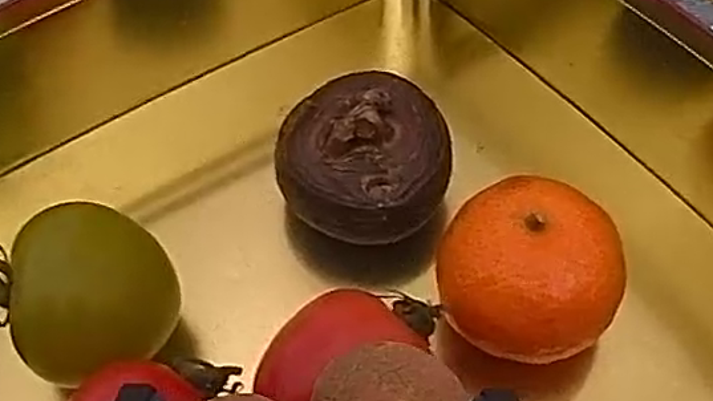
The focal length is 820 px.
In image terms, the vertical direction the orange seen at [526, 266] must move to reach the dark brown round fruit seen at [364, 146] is up.
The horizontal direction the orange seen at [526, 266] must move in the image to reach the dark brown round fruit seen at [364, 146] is left.
